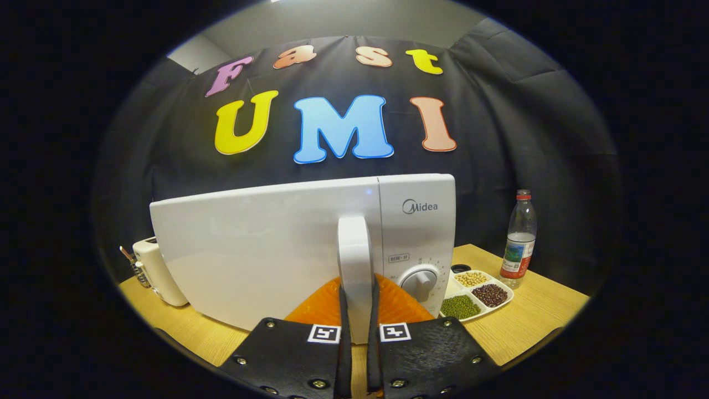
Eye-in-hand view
the microwave seen at (266, 249) depth estimate:
0.131 m
point (378, 296) observed depth:
0.100 m
sensor-to-point (385, 186) distance:
0.134 m
point (238, 271) camera distance:
0.133 m
